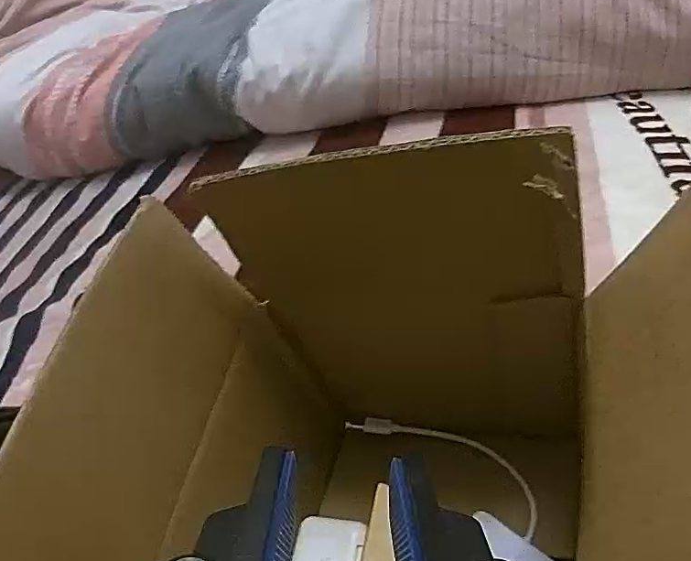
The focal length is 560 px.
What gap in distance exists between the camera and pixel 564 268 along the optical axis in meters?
0.180

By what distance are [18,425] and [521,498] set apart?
0.216 meters

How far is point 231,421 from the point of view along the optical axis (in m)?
0.218

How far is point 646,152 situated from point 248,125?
42.0 centimetres

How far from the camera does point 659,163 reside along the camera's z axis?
43.4 cm

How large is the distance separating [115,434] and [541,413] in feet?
0.604

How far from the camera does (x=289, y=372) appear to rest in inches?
10.16

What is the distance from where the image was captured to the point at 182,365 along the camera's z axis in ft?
0.656

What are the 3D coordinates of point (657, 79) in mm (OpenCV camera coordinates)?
(330, -220, 507)

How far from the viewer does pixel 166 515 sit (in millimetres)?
179

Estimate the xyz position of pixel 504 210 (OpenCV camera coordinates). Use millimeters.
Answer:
(49, -22, 170)

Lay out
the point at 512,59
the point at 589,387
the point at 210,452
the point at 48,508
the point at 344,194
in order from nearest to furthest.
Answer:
the point at 48,508
the point at 589,387
the point at 344,194
the point at 210,452
the point at 512,59

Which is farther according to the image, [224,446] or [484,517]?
[484,517]

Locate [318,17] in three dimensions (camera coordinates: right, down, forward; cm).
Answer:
(-2.7, -28.2, 55.8)

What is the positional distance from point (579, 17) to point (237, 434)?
51.0cm

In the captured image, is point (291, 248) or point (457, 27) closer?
point (291, 248)

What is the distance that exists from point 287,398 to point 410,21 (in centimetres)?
43.6

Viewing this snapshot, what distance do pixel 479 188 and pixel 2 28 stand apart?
1.035 metres

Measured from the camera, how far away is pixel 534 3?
500 mm

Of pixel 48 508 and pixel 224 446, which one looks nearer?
pixel 48 508

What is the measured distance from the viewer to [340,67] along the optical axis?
54.7 cm

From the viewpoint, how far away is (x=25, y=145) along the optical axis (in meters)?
0.679

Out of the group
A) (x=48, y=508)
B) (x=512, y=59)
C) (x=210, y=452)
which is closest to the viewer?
(x=48, y=508)
